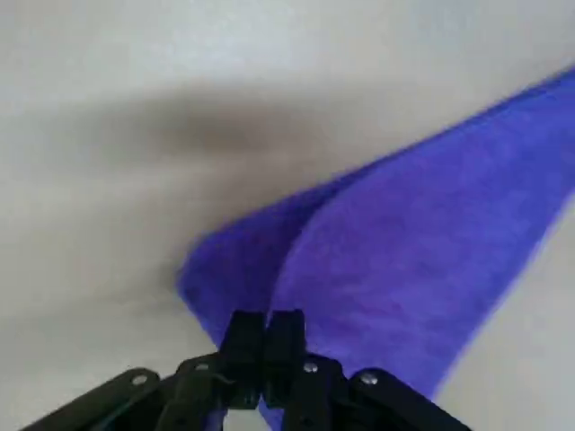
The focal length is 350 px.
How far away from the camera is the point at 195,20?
147 millimetres

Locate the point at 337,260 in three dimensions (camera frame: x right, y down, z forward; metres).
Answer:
(0.027, 0.024, 0.198)

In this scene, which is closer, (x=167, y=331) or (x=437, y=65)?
(x=437, y=65)

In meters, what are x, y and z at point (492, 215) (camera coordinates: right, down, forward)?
(0.119, -0.002, 0.202)

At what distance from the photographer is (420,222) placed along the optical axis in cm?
19.7

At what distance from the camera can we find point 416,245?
202 mm

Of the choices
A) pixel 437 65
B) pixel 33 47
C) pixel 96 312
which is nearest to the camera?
pixel 33 47

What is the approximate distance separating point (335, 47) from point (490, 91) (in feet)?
0.277

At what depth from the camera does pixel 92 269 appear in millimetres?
182

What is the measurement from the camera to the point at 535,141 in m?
0.189

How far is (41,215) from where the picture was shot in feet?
0.553

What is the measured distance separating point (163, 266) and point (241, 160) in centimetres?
7.2

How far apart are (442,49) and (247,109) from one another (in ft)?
0.322

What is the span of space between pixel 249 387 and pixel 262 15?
148mm

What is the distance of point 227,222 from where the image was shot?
183 millimetres

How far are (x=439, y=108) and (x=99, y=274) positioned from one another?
198mm

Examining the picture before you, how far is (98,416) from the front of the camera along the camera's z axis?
0.271 ft

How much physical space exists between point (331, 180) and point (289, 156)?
1.01 inches

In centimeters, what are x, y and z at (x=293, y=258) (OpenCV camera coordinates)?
(0.2, 2.2, 19.3)

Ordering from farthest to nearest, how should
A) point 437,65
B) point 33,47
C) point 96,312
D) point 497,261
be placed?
point 497,261, point 96,312, point 437,65, point 33,47

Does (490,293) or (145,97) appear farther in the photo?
(490,293)

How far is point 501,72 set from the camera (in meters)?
0.173
